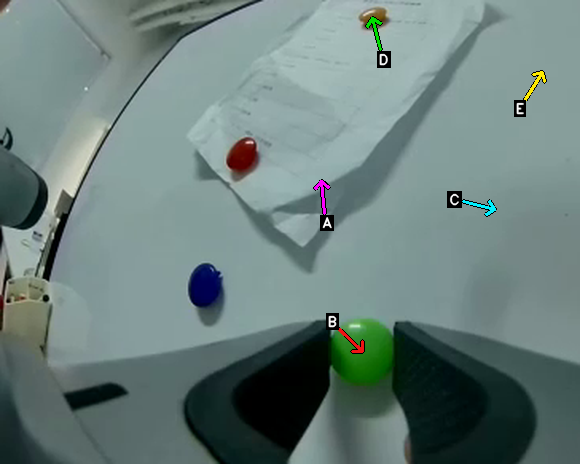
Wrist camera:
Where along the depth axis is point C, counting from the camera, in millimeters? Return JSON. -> {"value_mm": 88}
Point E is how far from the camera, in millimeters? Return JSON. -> {"value_mm": 81}
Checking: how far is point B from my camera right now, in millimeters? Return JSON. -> {"value_mm": 100}
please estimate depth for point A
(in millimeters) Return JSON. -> {"value_mm": 138}
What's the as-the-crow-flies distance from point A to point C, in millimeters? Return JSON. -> {"value_mm": 96}
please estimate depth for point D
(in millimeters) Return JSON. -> {"value_mm": 174}
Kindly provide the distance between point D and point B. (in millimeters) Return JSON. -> {"value_mm": 275}
